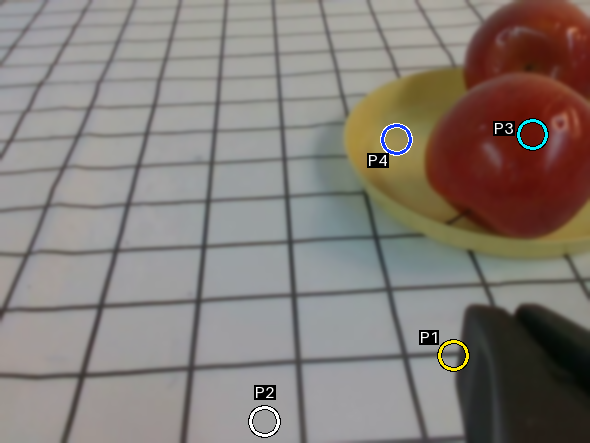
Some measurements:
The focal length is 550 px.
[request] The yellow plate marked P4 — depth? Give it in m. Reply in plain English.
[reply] Depth: 0.363m.
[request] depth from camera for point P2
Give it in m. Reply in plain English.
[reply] Somewhere near 0.225m.
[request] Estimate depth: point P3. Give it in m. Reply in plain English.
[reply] Estimated at 0.241m.
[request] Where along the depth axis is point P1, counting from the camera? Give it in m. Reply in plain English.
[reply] About 0.243m from the camera.
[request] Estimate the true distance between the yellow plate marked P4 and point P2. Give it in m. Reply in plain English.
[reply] That's roughly 0.210m.
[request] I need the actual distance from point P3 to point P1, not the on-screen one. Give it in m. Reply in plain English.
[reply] It's about 0.101m.
